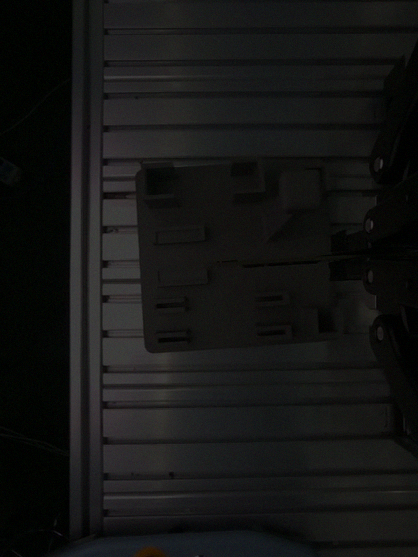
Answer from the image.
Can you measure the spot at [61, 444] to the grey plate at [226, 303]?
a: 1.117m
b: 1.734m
a
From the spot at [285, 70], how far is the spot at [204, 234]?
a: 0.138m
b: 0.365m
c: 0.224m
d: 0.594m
c
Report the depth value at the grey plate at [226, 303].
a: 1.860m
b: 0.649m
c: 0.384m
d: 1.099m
c
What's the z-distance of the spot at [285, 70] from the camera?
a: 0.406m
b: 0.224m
a
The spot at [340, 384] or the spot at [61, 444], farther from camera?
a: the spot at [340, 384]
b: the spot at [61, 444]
b
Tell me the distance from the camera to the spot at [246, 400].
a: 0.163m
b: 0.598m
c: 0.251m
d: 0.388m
d
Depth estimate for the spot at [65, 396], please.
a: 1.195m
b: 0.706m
a
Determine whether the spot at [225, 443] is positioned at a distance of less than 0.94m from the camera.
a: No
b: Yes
b
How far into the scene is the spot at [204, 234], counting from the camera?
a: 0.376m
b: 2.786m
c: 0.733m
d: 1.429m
a
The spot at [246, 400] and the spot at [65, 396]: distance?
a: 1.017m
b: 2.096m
a
